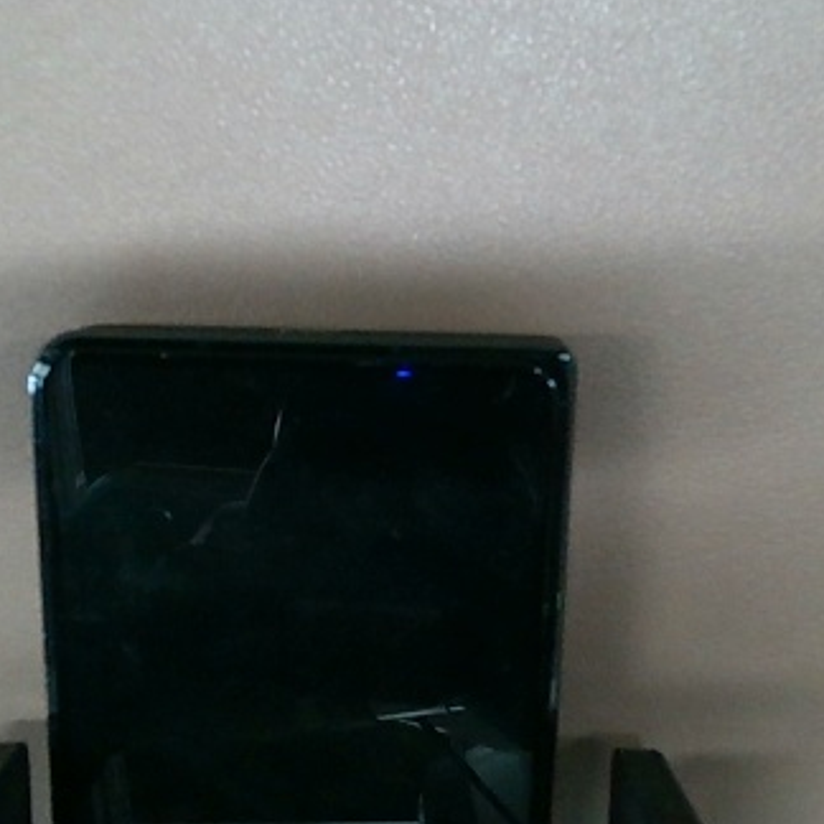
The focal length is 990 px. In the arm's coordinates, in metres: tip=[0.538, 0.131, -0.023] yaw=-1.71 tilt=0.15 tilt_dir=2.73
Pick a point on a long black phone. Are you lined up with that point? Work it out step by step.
Long black phone: at (303, 667)
Spot straight below the gripper: (322, 770)
Offset right in the picture ≈ 0.001 m
Offset up in the picture ≈ 0.035 m
Picture right, in the arm's axes = (cos(yaw), sin(yaw)) = (cos(-1.71), sin(-1.71)) = (-0.139, -0.990)
Picture up, in the arm's axes = (-sin(yaw), cos(yaw)) = (0.990, -0.139)
Move = offset right × picture right + offset up × picture up = 0.001 × (-0.139, -0.990) + 0.035 × (0.990, -0.139) = (0.035, -0.006) m
New position = tip + move = (0.538, 0.131) + (0.035, -0.006) = (0.573, 0.125) m
Length of the move = √(0.035² + (-0.006)²) = 0.036 m
Lined up (within 0.02 m)? 0.036 ≥ 0.02, so no
